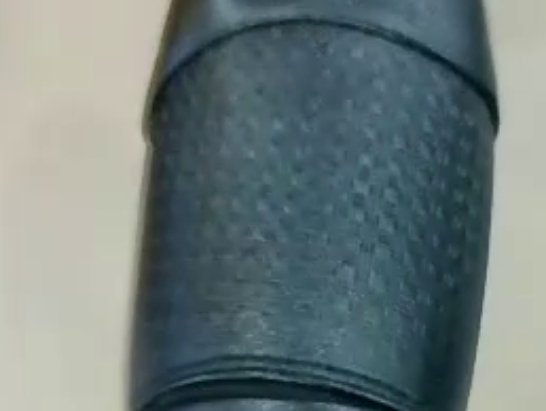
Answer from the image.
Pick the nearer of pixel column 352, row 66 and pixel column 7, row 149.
Pixel column 352, row 66
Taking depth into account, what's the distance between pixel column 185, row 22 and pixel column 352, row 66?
3.7 cm
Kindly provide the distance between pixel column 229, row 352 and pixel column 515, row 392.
27.5 cm
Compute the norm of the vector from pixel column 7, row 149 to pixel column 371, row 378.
34.6 cm
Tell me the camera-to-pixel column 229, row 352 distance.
11.4 cm
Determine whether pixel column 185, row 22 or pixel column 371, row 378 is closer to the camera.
Pixel column 371, row 378
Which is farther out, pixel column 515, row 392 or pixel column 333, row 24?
Pixel column 515, row 392
